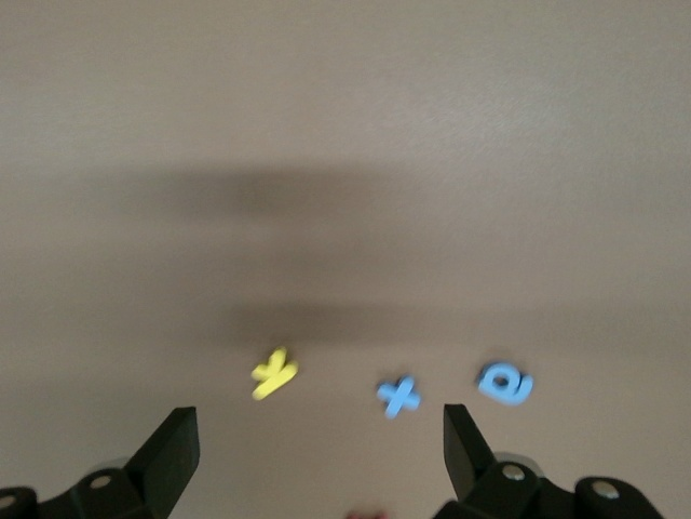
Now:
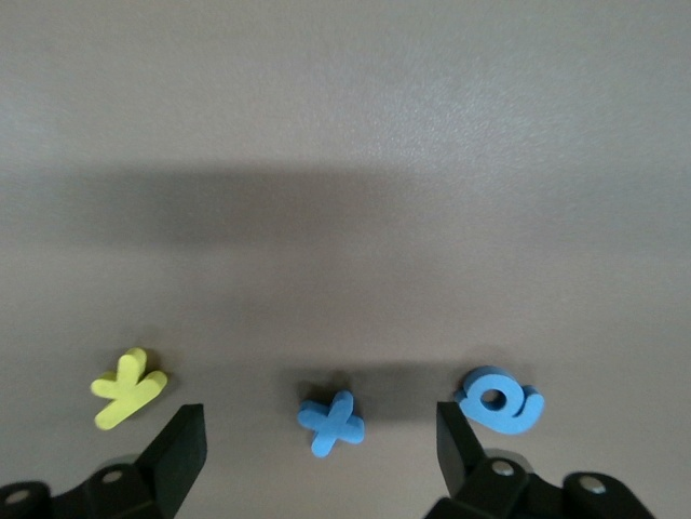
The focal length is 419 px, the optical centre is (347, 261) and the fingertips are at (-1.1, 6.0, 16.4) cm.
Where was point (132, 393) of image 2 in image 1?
[276, 376]
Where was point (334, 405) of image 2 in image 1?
[401, 385]
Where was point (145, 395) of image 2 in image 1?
[283, 377]
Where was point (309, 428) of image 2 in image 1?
[383, 400]
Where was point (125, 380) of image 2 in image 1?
[273, 368]
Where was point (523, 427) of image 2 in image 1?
[518, 400]
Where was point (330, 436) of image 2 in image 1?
[397, 405]
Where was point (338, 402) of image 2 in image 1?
[403, 383]
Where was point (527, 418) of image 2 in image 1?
[521, 394]
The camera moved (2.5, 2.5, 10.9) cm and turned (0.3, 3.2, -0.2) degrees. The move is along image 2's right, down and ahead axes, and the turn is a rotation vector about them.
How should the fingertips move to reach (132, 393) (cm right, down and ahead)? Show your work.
Match in image 1: (276, 376)
Lens distortion: small
Without the rotation = (276, 376) rotated by (-0.3, -3.2, 0.2) degrees = (251, 379)
Parallax in x = 251 − 132 = 119 px
Pixels from centre = 251 − 347 = -96 px
Depth = (focal length × move right − pixels from centre × move ahead) ÷ parallax = (419 × 2.5 − (-96) × 10.9) ÷ 119 = (1047.5 − (-1046.4)) ÷ 119 = 2093.9 ÷ 119 = 17.6 cm
Right of the camera ≈ -9.2 cm
Down from the camera ≈ 5.6 cm
Offset = (right, down, depth) − fingertips = (-9.2, 5.6, 17.6) − (-1.1, 6.0, 16.4) = (-8.1, -0.4, 1.2) cm
Would the fingertips close on that exact spot? no
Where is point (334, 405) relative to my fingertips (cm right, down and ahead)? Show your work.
Match in image 1: (401, 385)
Lens distortion: small
Without the rotation = (401, 385) rotated by (-0.3, -3.2, 0.2) degrees = (377, 387)
Parallax in x = 377 − 334 = 43 px
Pixels from centre = 377 − 347 = 30 px
Depth = (focal length × move right − pixels from centre × move ahead) ÷ parallax = (419 × 2.5 − 30 × 10.9) ÷ 43 = (1047.5 − 327) ÷ 43 = 720.5 ÷ 43 = 16.8 cm
Right of the camera = (x − centre x) × depth ÷ focal length = (334 − 347) × 16.8 ÷ 419 = -0.5 cm
Down from the camera = (y − centre y) × depth ÷ focal length = (405 − 261) × 16.8 ÷ 419 = 5.8 cm
Offset = (right, down, depth) − fingertips = (-0.5, 5.8, 16.8) − (-1.1, 6.0, 16.4) = (0.6, -0.2, 0.4) cm
Would the fingertips close on that exact spot? yes
